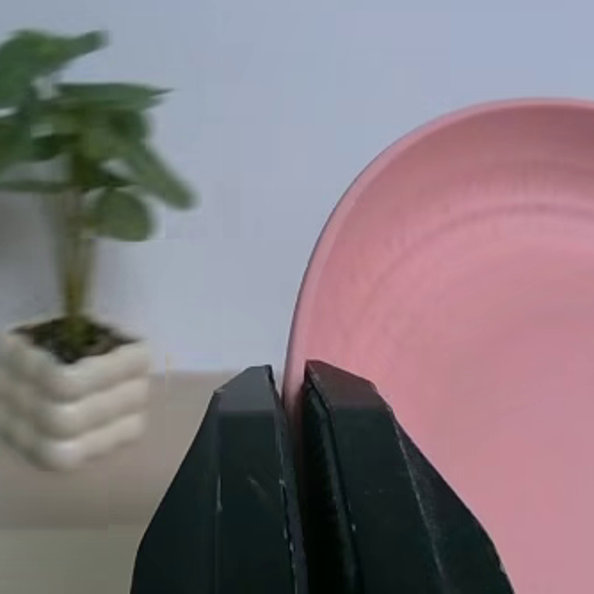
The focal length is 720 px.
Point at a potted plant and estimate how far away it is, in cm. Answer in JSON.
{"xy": [34, 132], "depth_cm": 41.8}
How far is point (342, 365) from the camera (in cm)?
12.4
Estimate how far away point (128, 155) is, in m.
0.444
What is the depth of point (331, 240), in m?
0.120
